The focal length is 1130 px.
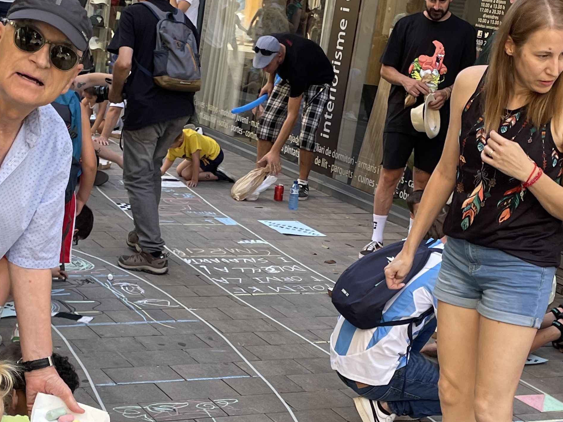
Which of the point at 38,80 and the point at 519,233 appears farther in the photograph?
the point at 519,233

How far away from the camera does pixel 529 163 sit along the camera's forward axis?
3.75 m

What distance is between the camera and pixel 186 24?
7788 millimetres

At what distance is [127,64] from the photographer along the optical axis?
7.51m

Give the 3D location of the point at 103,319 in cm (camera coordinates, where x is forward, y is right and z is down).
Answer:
(636, -100, 61)

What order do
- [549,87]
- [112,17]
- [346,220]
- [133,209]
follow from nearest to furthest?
[549,87], [133,209], [346,220], [112,17]

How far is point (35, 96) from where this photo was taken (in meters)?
2.81

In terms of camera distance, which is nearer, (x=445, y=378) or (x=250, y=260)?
(x=445, y=378)

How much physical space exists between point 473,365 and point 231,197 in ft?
21.0

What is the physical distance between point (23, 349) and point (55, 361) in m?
1.02

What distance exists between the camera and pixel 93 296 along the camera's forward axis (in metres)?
6.75

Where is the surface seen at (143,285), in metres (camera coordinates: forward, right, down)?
(7.12, -0.87, 0.47)

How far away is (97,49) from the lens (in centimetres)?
1652

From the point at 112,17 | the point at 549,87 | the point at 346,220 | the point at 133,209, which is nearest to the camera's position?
the point at 549,87

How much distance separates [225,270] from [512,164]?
422 centimetres

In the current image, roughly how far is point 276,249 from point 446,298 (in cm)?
456

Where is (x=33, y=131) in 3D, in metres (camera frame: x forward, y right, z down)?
(2.98, -0.65, -0.21)

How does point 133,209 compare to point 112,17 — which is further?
point 112,17

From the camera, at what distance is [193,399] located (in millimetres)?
5332

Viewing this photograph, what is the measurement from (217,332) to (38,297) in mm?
3315

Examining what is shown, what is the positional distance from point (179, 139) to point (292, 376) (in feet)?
14.0

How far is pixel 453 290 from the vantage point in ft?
13.3

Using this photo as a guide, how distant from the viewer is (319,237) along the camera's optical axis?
9.19 meters
